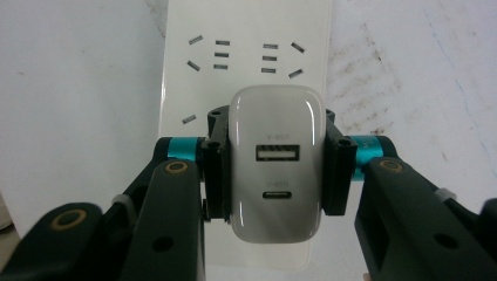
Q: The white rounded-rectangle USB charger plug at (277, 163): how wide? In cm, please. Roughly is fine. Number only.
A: 3
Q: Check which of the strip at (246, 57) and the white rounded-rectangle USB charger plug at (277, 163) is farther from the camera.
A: strip
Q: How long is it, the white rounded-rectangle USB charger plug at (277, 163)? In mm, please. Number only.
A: 60
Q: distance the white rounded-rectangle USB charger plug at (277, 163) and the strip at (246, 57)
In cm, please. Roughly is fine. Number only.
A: 7
